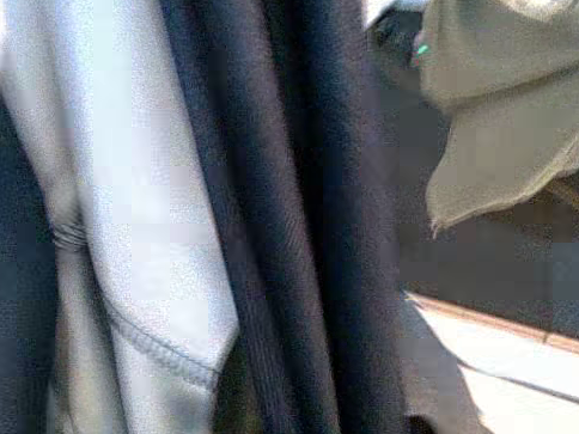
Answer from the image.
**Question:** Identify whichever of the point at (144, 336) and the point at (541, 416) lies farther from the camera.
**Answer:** point at (541, 416)

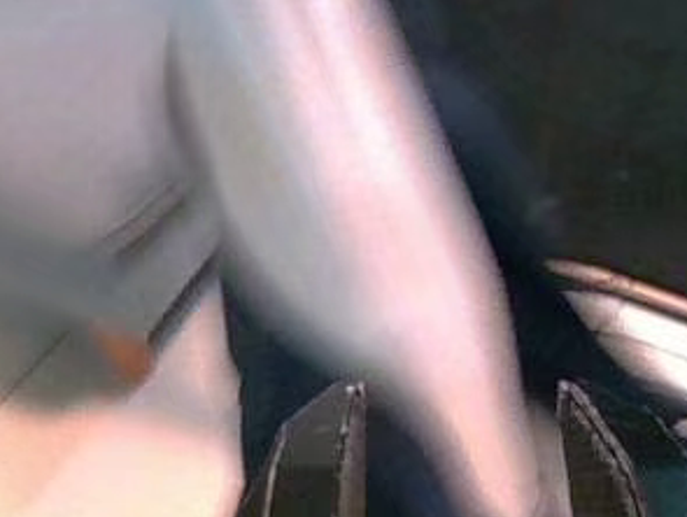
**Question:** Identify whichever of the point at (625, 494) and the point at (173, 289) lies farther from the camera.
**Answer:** point at (173, 289)

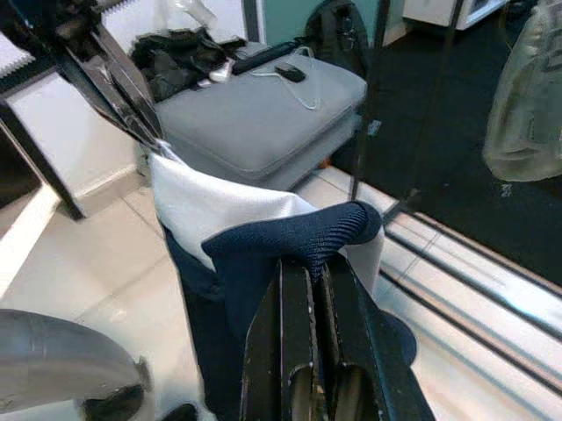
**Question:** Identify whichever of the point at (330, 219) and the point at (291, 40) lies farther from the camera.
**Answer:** point at (291, 40)

